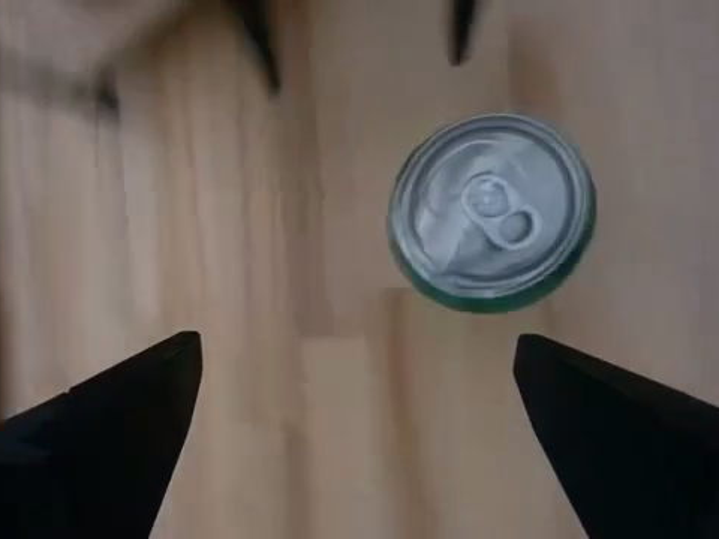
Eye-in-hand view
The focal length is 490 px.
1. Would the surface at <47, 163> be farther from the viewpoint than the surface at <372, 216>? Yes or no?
Yes
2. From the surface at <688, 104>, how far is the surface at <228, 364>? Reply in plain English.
About 0.280 metres.
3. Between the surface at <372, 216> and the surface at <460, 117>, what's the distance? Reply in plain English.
Estimated: 0.071 metres.
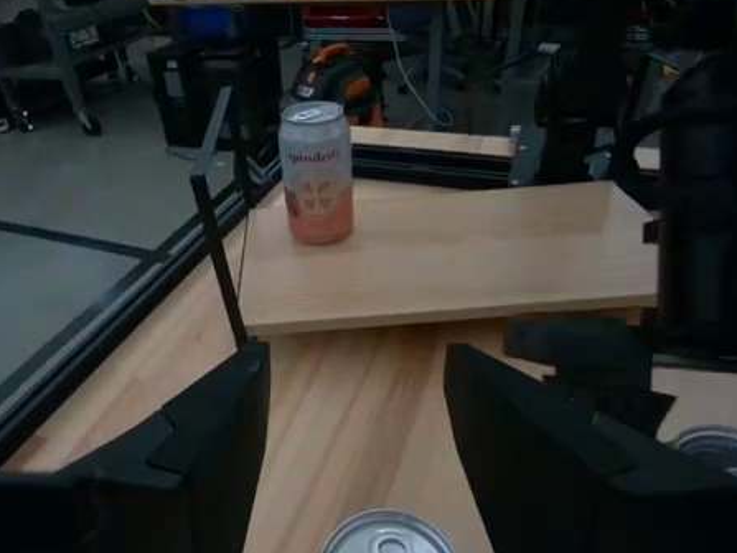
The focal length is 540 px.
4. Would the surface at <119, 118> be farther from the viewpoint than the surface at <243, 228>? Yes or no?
Yes
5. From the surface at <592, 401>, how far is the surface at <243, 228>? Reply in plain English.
About 0.461 metres.
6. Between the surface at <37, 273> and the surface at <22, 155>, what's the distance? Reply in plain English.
Estimated: 1.470 metres.
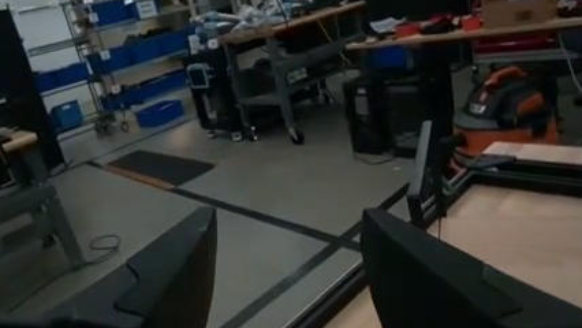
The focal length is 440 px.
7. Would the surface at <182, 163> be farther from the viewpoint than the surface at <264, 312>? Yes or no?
Yes
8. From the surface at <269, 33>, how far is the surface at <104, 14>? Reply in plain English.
About 2.835 metres.
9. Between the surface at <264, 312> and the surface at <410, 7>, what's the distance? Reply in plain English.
Estimated: 3.547 metres.
